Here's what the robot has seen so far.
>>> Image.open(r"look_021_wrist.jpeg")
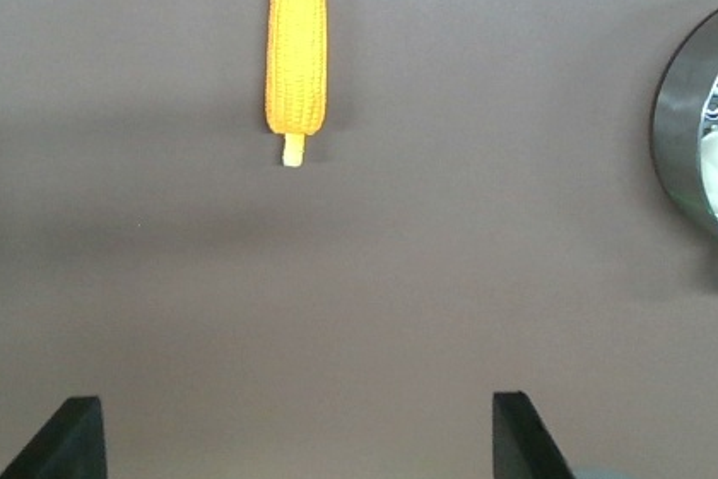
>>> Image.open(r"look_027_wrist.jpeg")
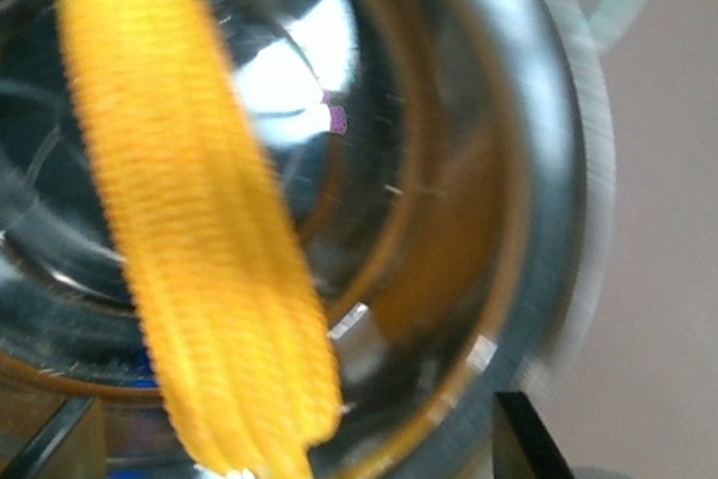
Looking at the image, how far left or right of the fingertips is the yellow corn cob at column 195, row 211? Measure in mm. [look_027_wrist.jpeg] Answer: 31 left
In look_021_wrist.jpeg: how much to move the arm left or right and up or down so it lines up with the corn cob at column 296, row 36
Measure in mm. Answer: 23 left, 116 up
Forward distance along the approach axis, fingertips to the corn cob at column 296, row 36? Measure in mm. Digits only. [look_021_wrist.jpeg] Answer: 373
